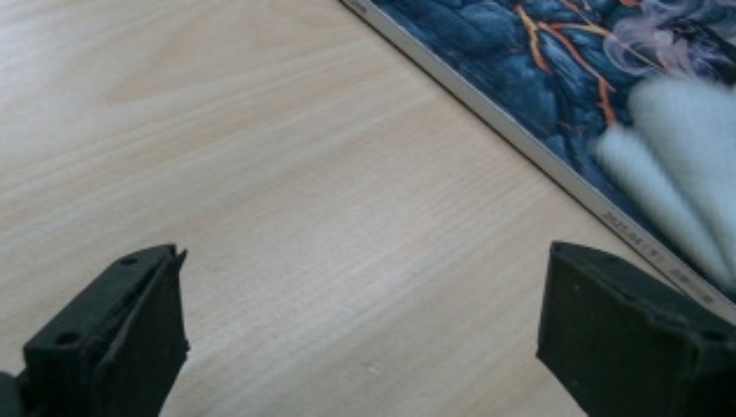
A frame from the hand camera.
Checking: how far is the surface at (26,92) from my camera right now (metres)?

0.152 m

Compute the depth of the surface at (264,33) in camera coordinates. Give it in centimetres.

18.9 cm

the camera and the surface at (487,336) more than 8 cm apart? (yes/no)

yes

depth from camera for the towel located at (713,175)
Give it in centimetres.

15.9 cm

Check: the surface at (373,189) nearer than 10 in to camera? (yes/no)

yes

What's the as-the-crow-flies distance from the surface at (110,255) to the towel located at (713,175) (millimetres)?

175 mm

